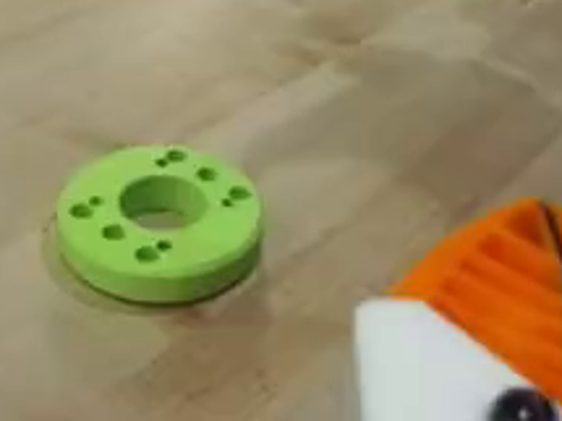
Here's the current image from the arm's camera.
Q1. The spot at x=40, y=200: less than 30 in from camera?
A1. yes

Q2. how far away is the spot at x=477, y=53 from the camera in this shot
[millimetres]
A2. It's about 592 mm away.

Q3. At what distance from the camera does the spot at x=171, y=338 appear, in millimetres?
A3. I'd say 382 mm.

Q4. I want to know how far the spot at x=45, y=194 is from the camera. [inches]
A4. I'd say 17.4 in.

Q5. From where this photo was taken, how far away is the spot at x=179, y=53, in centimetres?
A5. 55.5 cm from the camera.

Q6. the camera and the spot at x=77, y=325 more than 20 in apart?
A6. no

